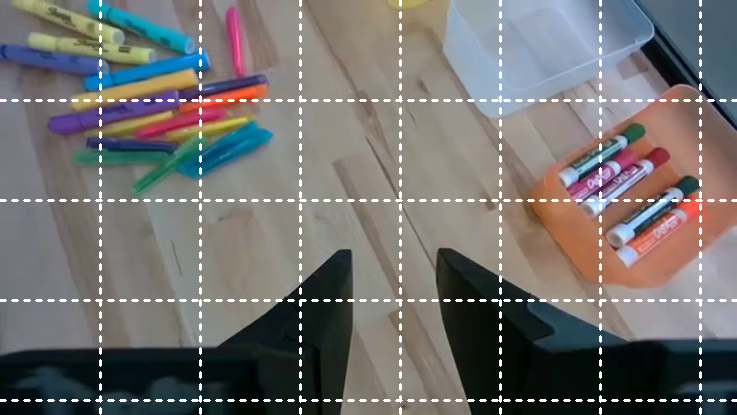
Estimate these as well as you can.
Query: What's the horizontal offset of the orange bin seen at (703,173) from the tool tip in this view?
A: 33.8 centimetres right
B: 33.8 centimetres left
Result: A
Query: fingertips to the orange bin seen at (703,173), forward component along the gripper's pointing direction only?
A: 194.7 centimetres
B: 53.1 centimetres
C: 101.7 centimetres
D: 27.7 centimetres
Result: D
